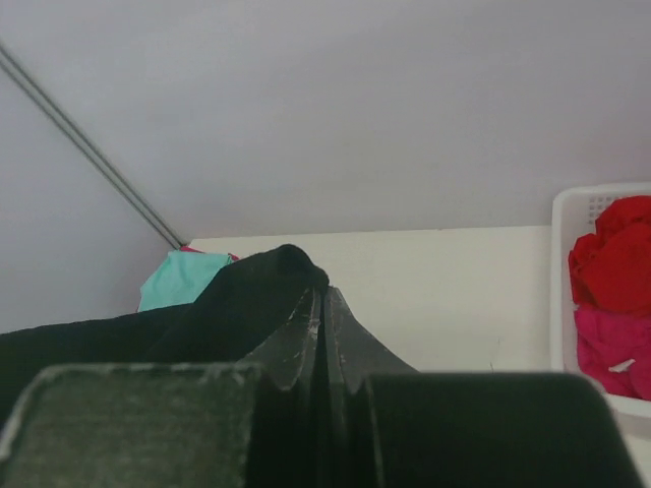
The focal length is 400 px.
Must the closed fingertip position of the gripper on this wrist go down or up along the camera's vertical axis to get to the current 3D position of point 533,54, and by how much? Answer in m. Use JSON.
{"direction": "up", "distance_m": 0.277}

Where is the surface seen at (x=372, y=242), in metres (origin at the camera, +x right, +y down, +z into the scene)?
(0.099, -0.015, 0.859)

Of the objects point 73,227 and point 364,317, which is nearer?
point 364,317

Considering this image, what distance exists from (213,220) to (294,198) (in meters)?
0.276

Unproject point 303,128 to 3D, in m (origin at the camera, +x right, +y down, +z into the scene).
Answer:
(-0.042, -0.220, 0.722)

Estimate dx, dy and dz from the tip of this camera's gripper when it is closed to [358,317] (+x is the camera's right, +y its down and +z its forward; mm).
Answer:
(61, 110, 595)

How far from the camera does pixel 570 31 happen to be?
1.608 ft

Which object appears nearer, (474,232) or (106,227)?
(474,232)

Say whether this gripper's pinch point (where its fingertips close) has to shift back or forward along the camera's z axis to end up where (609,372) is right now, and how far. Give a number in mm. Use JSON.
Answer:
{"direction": "forward", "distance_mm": 341}

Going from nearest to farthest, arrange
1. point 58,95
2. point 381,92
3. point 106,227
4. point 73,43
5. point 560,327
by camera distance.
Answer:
point 560,327, point 381,92, point 73,43, point 58,95, point 106,227

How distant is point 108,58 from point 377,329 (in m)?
0.699

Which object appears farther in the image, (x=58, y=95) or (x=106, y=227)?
(x=106, y=227)

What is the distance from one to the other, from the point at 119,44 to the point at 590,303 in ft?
2.839

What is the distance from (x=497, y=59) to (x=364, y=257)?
1.436 feet

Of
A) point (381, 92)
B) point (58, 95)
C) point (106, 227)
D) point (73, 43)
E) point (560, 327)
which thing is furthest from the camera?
point (106, 227)

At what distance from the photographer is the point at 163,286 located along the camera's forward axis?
95.7 centimetres

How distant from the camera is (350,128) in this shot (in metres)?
0.694

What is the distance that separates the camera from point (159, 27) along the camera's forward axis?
2.117 feet

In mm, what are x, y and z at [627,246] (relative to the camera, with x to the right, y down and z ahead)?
(393, -4, 514)

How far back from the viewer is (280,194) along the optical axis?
87.9 cm

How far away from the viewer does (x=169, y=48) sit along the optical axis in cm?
67.1

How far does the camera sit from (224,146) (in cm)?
81.4

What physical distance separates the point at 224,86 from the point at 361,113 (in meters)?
0.250

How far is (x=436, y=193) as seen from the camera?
0.750 metres

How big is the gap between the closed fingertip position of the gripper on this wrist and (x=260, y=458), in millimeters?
112

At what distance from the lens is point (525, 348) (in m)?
0.591

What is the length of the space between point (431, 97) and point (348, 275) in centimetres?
37.8
